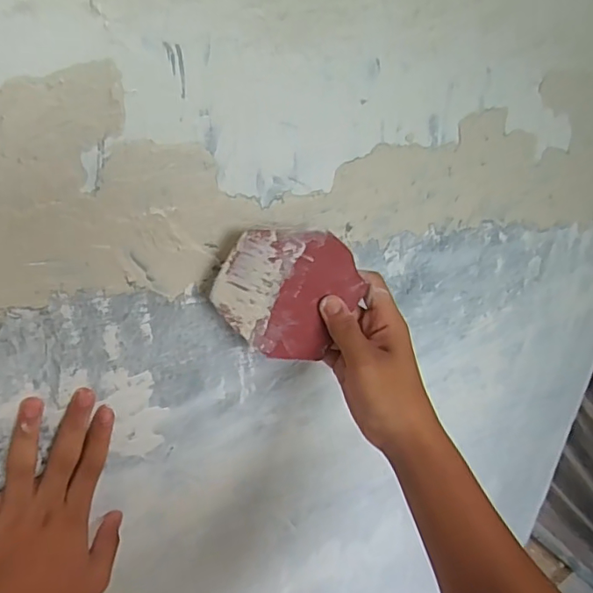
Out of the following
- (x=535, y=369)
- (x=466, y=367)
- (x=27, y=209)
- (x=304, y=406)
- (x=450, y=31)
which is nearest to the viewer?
(x=27, y=209)

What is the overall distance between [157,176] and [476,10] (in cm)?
28.6

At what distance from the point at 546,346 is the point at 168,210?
59.7cm

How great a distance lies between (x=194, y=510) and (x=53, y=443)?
0.170 m

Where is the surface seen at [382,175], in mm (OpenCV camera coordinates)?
(70, -99, 426)

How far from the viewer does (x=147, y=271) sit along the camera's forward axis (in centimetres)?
34.8

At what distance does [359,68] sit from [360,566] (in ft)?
2.112

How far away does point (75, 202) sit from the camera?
0.991ft

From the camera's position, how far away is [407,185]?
44.9cm

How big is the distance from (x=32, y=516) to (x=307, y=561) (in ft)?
1.233

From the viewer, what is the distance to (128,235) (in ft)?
1.077

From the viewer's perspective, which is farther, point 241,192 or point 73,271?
point 241,192

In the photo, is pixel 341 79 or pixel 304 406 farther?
pixel 304 406

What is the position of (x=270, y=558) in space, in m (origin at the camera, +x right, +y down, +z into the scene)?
(-0.029, 0.288, 0.577)

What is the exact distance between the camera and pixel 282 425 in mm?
497

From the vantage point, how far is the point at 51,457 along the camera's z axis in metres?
0.358

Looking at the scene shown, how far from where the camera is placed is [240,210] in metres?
0.367

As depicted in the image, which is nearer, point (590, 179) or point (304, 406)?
point (304, 406)

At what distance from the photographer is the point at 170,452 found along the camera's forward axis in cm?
42.7

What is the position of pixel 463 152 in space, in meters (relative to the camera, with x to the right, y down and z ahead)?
(0.150, -0.130, 0.469)

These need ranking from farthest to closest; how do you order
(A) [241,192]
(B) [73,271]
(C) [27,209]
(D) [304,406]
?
(D) [304,406], (A) [241,192], (B) [73,271], (C) [27,209]

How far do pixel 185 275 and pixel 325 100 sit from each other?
157 mm

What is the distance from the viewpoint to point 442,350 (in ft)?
1.915
